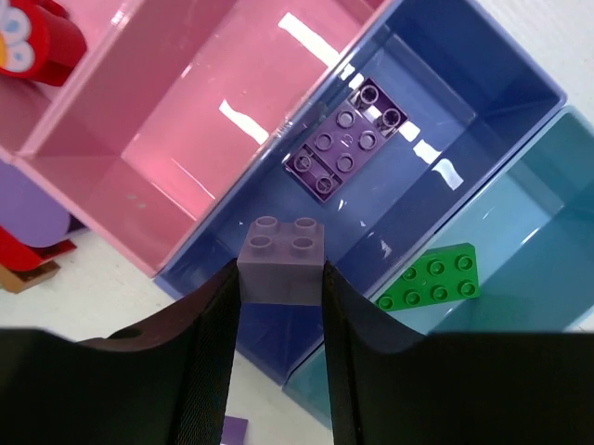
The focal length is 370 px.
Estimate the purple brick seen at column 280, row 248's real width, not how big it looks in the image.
3.1 cm
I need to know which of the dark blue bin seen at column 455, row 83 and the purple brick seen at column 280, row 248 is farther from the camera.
the dark blue bin
